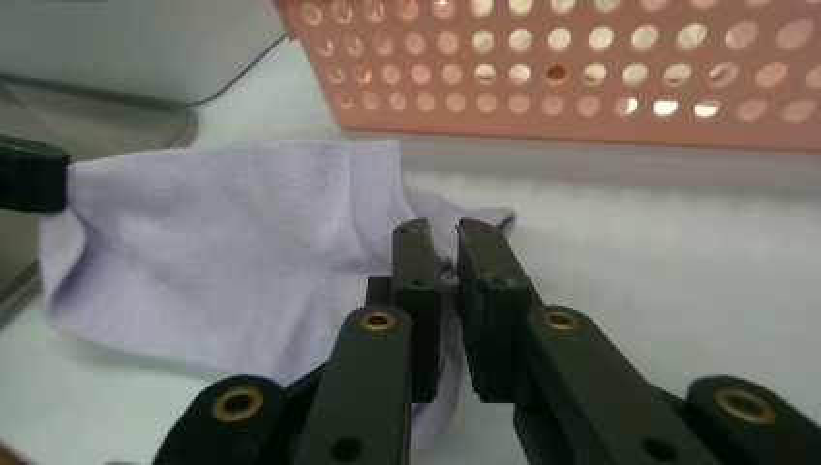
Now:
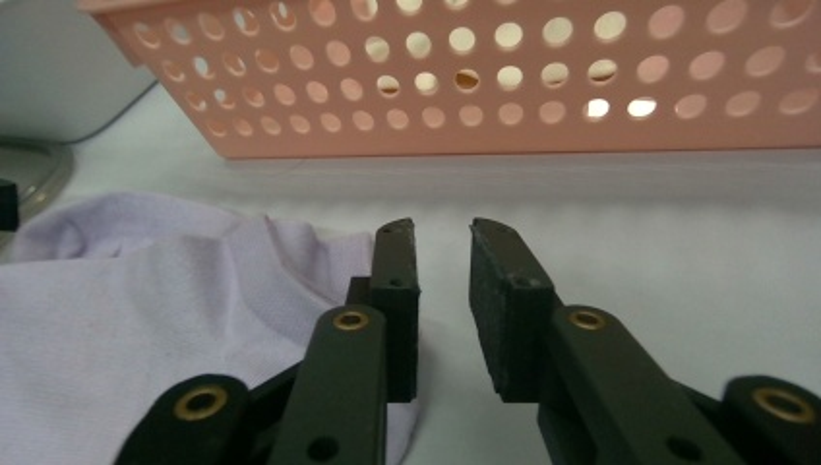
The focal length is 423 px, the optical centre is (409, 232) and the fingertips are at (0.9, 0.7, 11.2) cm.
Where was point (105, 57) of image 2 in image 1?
[232, 24]
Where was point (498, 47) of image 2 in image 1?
[590, 47]
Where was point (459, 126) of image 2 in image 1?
[540, 114]
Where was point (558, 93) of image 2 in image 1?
[634, 91]
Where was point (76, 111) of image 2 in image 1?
[202, 76]
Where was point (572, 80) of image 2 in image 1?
[649, 80]
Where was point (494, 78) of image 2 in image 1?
[581, 73]
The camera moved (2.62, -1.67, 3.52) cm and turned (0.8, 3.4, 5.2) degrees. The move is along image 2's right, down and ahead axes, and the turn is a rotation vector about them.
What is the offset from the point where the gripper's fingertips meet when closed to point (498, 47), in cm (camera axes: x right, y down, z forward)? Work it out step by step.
Same point in image 1: (590, 47)
Lens distortion: small
Without the rotation = (590, 47) rotated by (-0.8, -3.4, -5.2) degrees = (543, 44)
Shift in x = 543 − 498 = 45 px
Pixels from centre = 543 − 409 = 134 px
Depth = (focal length × move right − pixels from centre × move ahead) ÷ shift = (423 × 2.62 − 134 × 3.52) ÷ 45 = (1108.26 − 471.68) ÷ 45 = 636.58 ÷ 45 = 14.1 cm
Right of the camera = (x − centre x) × depth ÷ focal length = (498 − 409) × 14.1 ÷ 423 = 3.0 cm
Down from the camera = (y − centre y) × depth ÷ focal length = (47 − 232) × 14.1 ÷ 423 = -6.2 cm
From the fingertips = (right, down, depth) − fingertips = (3.0, -6.2, 14.1) − (0.9, 0.7, 11.2) = (2.1, -6.9, 2.9) cm
Would the fingertips close on that exact spot? no
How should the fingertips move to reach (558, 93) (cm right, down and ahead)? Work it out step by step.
Same point in image 1: (634, 91)
Lens distortion: small
Without the rotation = (634, 91) rotated by (-0.8, -3.4, -5.2) degrees = (589, 83)
Shift in x = 589 − 558 = 31 px
Pixels from centre = 589 − 409 = 180 px
Depth = (focal length × move right − pixels from centre × move ahead) ÷ shift = (423 × 2.62 − 180 × 3.52) ÷ 31 = (1108.26 − 633.6) ÷ 31 = 474.66 ÷ 31 = 15.3 cm
Right of the camera = (x − centre x) × depth ÷ focal length = (558 − 409) × 15.3 ÷ 423 = 5.4 cm
Down from the camera = (y − centre y) × depth ÷ focal length = (93 − 232) × 15.3 ÷ 423 = -5.0 cm
From the fingertips = (right, down, depth) − fingertips = (5.4, -5.0, 15.3) − (0.9, 0.7, 11.2) = (4.5, -5.7, 4.1) cm
Would the fingertips close on that exact spot? no
